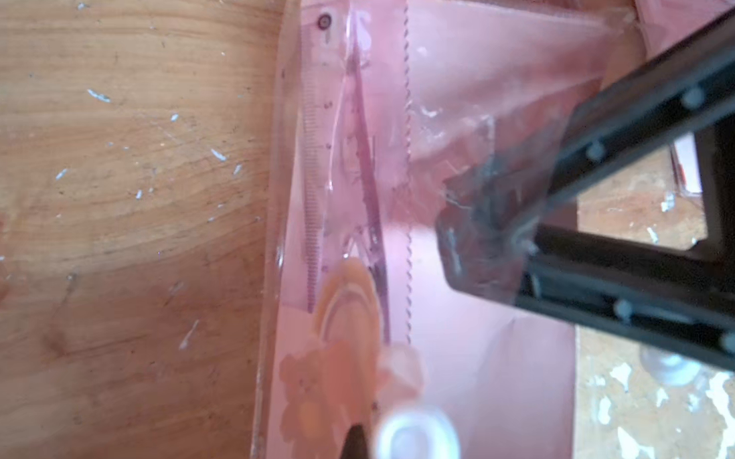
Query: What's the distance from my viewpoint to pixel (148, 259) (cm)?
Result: 13.6
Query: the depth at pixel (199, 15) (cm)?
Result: 15.7
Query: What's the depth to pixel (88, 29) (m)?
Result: 0.145
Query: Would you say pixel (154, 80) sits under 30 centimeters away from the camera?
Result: yes
